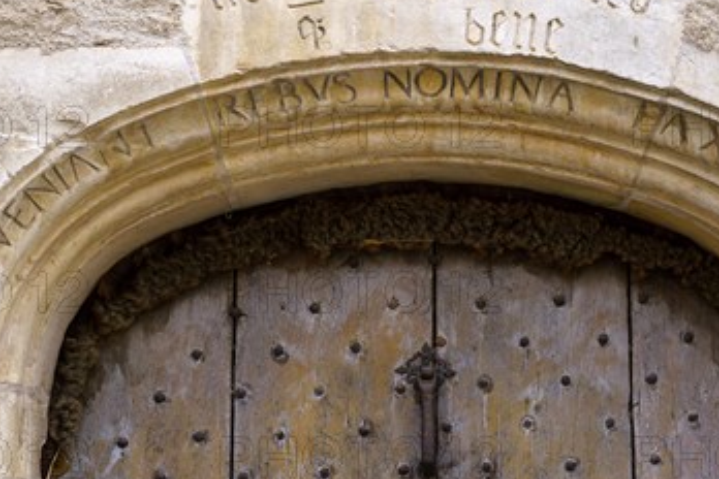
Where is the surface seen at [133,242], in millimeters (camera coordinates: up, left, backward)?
(-6, 432, -3270)

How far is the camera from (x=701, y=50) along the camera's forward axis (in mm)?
3021

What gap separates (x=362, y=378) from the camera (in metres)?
3.29

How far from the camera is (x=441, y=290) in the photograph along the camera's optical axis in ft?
10.9

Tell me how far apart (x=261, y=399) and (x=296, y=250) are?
0.98 feet

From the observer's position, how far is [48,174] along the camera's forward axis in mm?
3037

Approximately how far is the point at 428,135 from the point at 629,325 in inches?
22.0

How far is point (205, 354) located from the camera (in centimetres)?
332

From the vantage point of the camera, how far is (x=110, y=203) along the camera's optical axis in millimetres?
3143

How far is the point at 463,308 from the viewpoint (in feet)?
10.9

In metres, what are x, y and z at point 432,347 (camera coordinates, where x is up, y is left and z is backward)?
(-0.21, -0.14, -3.29)

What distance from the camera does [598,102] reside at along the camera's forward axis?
10.1 feet

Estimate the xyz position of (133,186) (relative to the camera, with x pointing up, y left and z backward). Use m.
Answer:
(0.10, 0.41, -3.14)

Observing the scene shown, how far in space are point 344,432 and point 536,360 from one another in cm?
40

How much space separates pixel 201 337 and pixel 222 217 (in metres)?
0.24

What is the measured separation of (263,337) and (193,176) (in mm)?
369

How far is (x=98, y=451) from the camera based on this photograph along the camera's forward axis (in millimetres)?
3297

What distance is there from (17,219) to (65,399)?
41 centimetres
